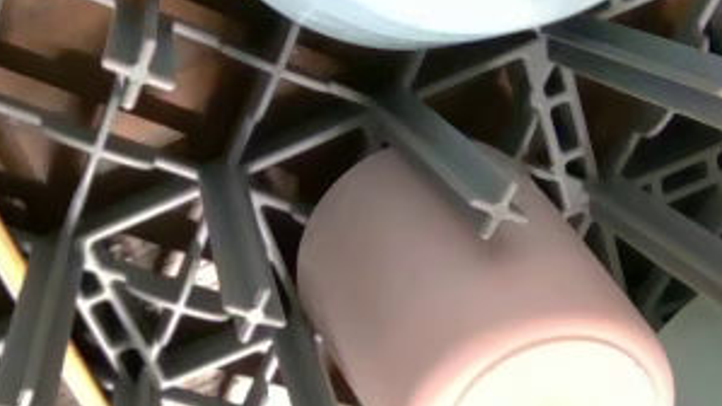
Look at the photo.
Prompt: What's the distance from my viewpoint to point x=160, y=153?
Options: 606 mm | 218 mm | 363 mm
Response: 218 mm

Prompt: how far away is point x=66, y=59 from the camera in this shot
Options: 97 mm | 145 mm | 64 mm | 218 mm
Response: 218 mm

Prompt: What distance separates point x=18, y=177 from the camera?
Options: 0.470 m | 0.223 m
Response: 0.223 m

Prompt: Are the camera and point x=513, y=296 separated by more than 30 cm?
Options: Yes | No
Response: No

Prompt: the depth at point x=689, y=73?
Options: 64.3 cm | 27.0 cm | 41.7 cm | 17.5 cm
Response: 17.5 cm

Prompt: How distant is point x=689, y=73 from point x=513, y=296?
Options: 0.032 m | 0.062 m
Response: 0.062 m

